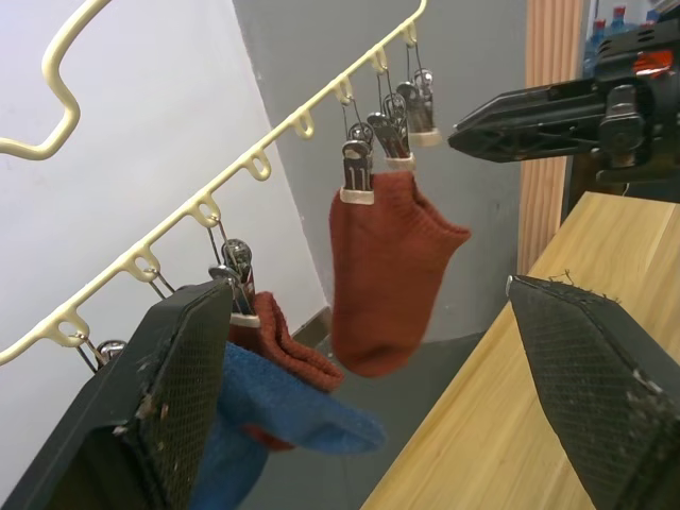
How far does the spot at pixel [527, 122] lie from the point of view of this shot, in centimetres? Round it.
Depth: 19 cm.
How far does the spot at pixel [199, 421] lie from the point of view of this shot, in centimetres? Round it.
Depth: 8 cm.
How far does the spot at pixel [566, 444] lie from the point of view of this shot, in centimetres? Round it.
Depth: 8 cm.
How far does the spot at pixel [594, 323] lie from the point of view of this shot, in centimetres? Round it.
Depth: 7 cm.
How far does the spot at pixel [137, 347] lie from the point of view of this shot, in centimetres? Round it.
Depth: 7 cm.
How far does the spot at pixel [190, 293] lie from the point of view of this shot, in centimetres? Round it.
Depth: 9 cm.
